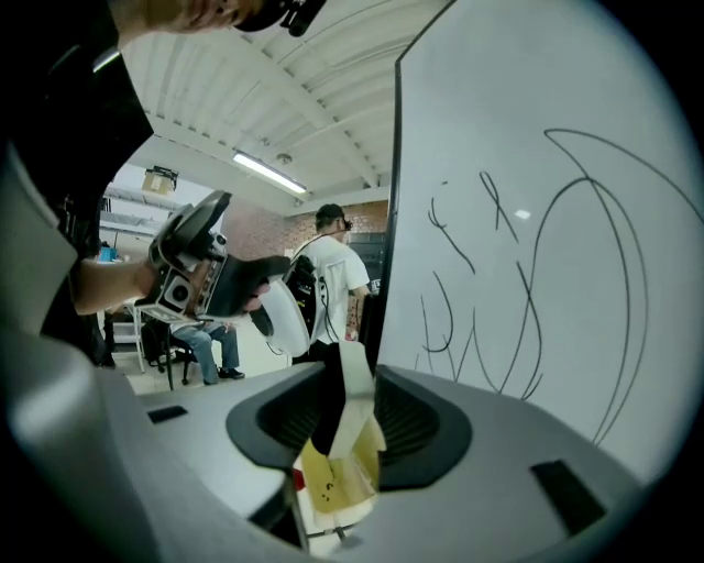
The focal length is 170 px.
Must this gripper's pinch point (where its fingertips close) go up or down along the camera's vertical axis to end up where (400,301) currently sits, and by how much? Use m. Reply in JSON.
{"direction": "up", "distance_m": 0.030}

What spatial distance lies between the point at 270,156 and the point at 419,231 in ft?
9.820

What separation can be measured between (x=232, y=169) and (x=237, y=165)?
345mm

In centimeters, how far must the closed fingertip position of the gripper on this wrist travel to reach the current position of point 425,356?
8.1

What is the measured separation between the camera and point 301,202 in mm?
3522

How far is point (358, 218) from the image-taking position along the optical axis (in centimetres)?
271.7

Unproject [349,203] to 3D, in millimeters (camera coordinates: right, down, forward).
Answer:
(-18, -1380, 2831)

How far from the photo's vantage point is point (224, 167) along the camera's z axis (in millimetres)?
2137

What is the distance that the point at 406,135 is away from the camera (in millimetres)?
186

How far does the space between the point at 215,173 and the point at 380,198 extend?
287.3 centimetres

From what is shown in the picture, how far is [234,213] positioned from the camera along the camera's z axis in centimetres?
432.3

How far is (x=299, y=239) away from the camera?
3.472m

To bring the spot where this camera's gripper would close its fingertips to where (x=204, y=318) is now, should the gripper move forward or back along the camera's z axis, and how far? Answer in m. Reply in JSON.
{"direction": "forward", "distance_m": 0.054}

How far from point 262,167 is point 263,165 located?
0.129 feet

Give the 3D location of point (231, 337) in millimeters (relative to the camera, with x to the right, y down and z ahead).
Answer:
(-1218, 580, 1450)

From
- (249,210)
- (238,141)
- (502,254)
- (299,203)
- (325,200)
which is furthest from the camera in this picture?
(249,210)

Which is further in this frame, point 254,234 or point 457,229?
point 254,234

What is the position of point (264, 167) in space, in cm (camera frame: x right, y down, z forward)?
(-113.1, -149.5, 180.7)

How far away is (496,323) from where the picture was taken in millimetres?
84

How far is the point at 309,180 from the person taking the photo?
2.868 m

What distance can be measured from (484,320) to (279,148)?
290.1 cm

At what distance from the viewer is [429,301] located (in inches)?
5.50

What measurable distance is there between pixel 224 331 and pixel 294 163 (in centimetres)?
263.3

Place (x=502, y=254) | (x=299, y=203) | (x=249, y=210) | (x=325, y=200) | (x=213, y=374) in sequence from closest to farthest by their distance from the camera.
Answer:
1. (x=502, y=254)
2. (x=213, y=374)
3. (x=325, y=200)
4. (x=299, y=203)
5. (x=249, y=210)

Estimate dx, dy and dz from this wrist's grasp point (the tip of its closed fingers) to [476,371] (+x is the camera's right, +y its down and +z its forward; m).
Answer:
(0.094, 0.009, -0.017)

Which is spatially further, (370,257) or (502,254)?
(370,257)

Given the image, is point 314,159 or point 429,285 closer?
point 429,285
